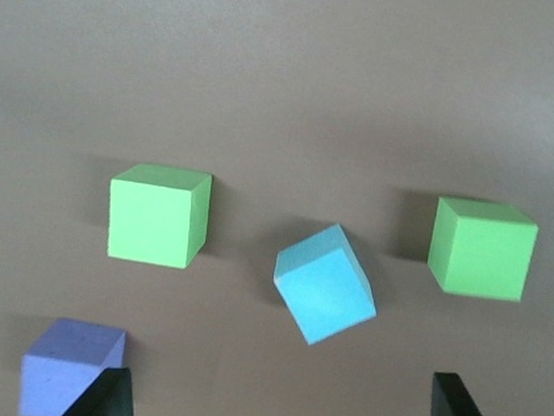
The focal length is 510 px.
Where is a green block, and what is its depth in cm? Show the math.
Location: (159, 202)
Edge pixels: (109, 210), (207, 221)
Apparent size = √((207 - 109)² + (221 - 210)²) = 99 px
Real size ≈ 7.6 cm
Depth = focal length · real size / apparent size = 510 · 7.6 / 99 = 39.2 cm
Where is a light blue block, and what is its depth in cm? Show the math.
Location: (320, 281)
Edge pixels: (301, 241), (344, 328)
Apparent size = √((344 - 301)² + (328 - 241)²) = 97 px
Real size ≈ 7.9 cm
Depth = focal length · real size / apparent size = 510 · 7.9 / 97 = 41.5 cm
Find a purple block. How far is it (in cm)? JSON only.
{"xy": [75, 350], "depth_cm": 42.2}
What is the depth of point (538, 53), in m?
0.400
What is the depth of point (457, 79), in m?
0.405
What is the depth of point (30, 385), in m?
0.412
